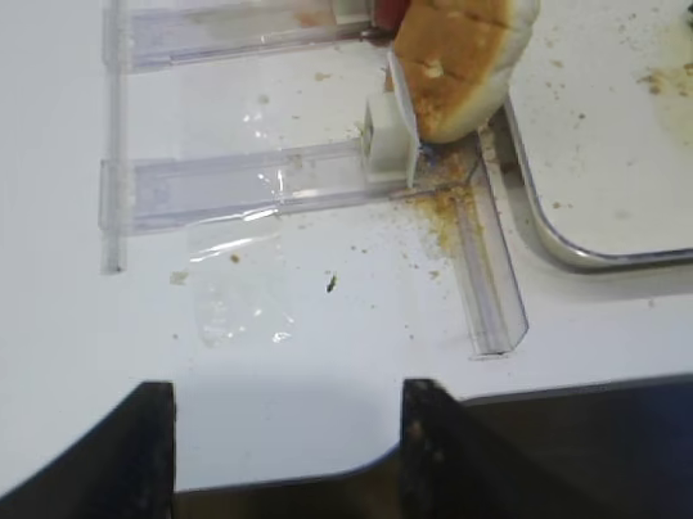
Q1. Looking at the image, is the tan-and-white slice near column 459, row 48 situated on the gripper's left or right? Use a full sentence.
A1. Compared with the jaws, the tan-and-white slice near column 459, row 48 is off to the right.

Q2. Give the up/down error between the gripper's forward axis and the tan-and-white slice near column 459, row 48, measured in the wrist camera view. Round it. Use a full sentence.
A2. The TCP, moving up or down in the tool frame to center on the tan-and-white slice near column 459, row 48, needs to go 6 centimetres up.

Q3. How far to go forward till I'm level with the tan-and-white slice near column 459, row 48? Round it. Use a full sentence.
A3. The fingertips would draw even with the tan-and-white slice near column 459, row 48 after a forward move of 19 centimetres.

